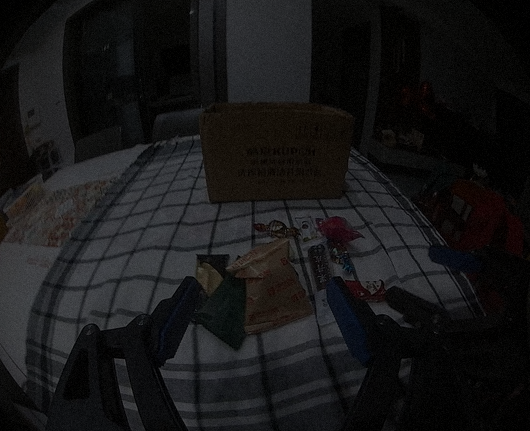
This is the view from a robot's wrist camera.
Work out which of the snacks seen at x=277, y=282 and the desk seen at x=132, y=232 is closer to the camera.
the snacks
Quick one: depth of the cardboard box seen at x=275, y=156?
0.292 m
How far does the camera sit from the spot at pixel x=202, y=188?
0.385 m
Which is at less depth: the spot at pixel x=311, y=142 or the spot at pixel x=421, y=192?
the spot at pixel x=311, y=142
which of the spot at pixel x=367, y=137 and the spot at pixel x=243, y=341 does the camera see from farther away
the spot at pixel x=367, y=137
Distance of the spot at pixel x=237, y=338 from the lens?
0.163 m
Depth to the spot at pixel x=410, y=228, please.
0.290 m
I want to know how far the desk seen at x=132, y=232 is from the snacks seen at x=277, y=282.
0.255 m
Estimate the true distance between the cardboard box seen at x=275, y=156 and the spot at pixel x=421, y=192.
0.509 m
